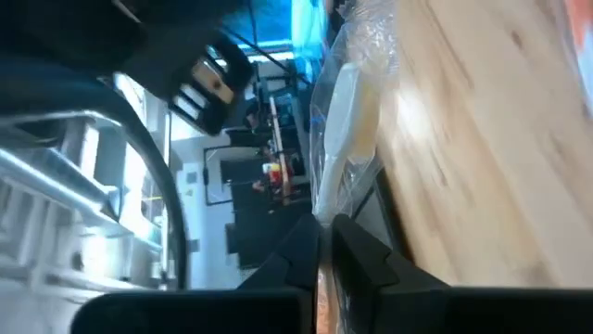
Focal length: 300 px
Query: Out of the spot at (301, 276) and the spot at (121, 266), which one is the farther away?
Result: the spot at (121, 266)
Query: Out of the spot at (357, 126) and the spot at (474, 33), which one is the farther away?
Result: the spot at (474, 33)
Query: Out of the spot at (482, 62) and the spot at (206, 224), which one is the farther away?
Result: the spot at (206, 224)
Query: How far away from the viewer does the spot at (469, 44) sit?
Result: about 10.3 inches
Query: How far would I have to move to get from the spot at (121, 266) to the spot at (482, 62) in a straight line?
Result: about 174.0 inches
